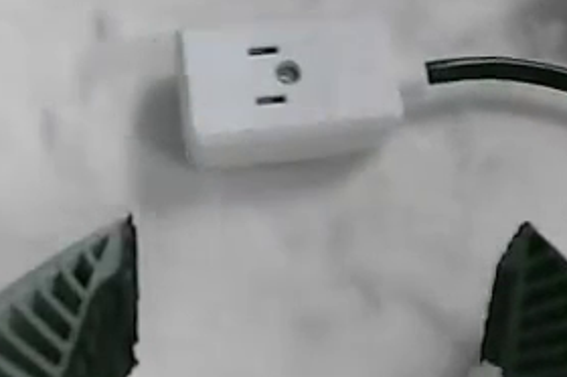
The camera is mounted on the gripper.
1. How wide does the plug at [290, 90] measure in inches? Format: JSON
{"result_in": 1.2}
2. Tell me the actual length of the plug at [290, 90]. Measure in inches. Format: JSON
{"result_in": 1.9}
